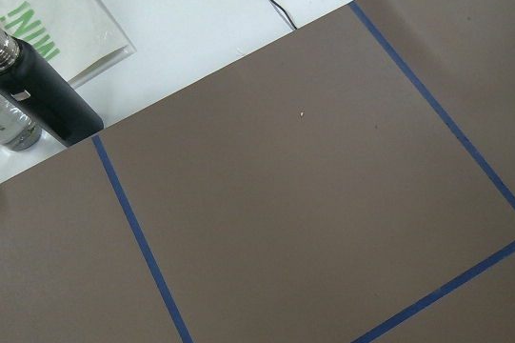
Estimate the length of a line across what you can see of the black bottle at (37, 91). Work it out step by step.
True size ≈ 6.5 cm
Edge pixels: (21, 108), (57, 73)
Apparent size = sqrt((57 - 21)^2 + (108 - 73)^2) = 50 px
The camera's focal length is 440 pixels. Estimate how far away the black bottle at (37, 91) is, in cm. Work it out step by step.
Depth = focal length * true size / apparent size = 440 * 6.5 / 50 = 57.2 cm
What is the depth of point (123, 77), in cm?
73.2
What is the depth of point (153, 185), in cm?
55.7
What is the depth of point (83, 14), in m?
0.780
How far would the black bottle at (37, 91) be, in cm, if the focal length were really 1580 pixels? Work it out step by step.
Depth = focal length * true size / apparent size = 1580 * 6.5 / 50 = 205.4 cm
